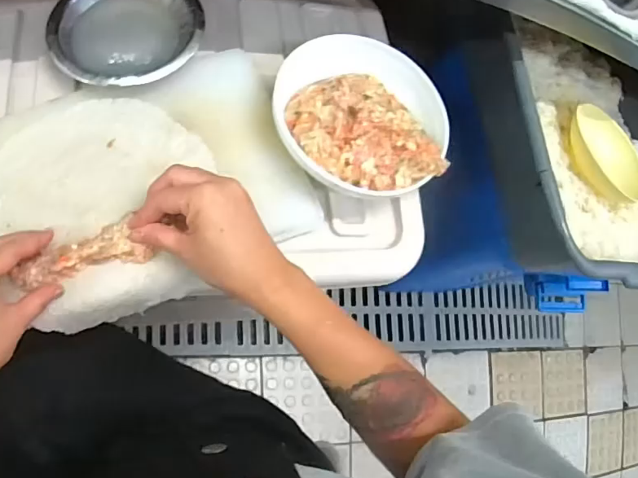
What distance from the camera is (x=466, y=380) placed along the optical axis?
4.159ft

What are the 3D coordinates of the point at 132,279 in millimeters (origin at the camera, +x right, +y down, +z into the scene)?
(-154, 31, 397)

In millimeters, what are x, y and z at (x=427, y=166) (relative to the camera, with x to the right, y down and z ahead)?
(100, -69, 452)

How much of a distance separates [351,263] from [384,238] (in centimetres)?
4.6

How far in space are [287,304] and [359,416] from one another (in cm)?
10.3

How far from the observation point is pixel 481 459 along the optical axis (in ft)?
0.784

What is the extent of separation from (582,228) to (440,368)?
2.375 feet

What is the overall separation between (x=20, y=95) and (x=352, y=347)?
402 mm

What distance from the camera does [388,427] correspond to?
14.16 inches

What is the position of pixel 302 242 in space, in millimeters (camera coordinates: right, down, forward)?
(-15, 3, 478)

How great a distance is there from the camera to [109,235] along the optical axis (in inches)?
15.47

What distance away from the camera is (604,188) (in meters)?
0.613

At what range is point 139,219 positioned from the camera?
387mm

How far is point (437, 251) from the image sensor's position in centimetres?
130.9

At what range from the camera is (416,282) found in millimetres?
1267

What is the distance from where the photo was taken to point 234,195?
368 millimetres
